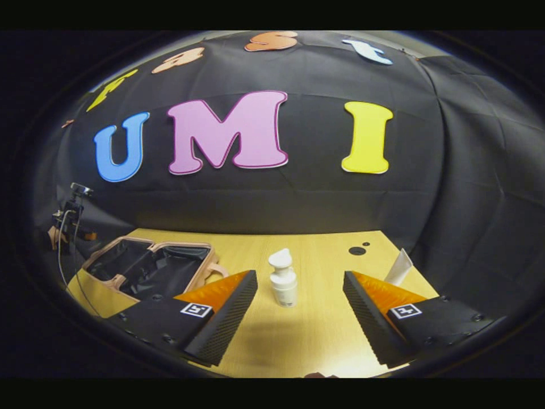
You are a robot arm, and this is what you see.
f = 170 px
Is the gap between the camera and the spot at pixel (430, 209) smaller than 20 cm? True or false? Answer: false
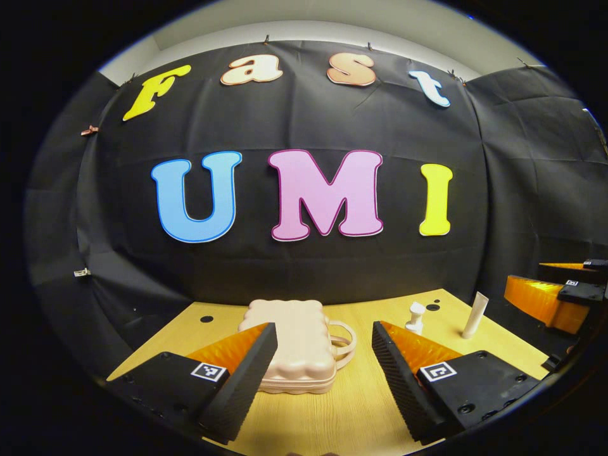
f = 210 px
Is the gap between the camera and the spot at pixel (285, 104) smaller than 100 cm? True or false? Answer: true
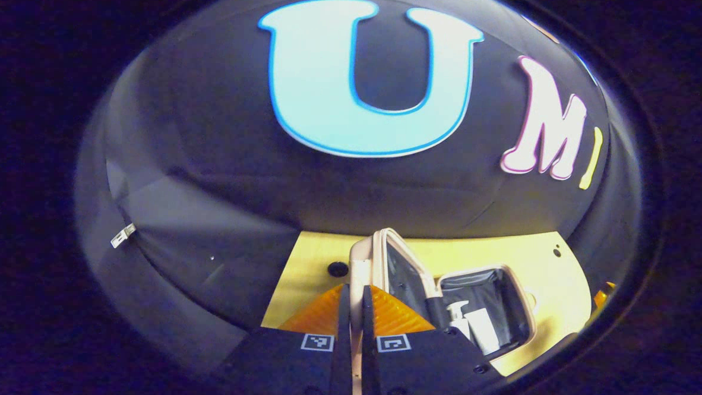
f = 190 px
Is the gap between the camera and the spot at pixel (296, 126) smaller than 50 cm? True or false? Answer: true
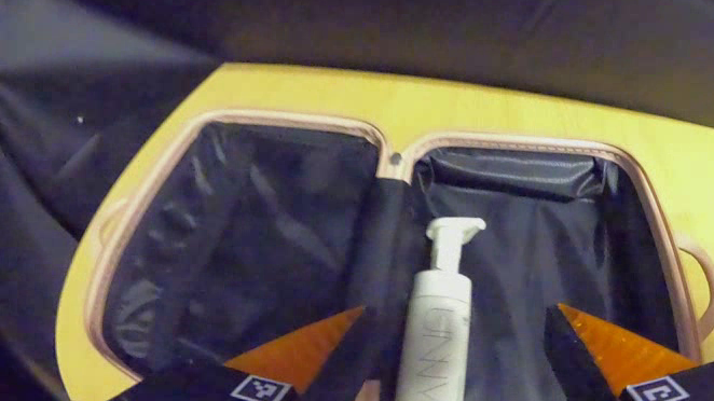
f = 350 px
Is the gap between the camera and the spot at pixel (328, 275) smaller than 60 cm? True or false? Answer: true
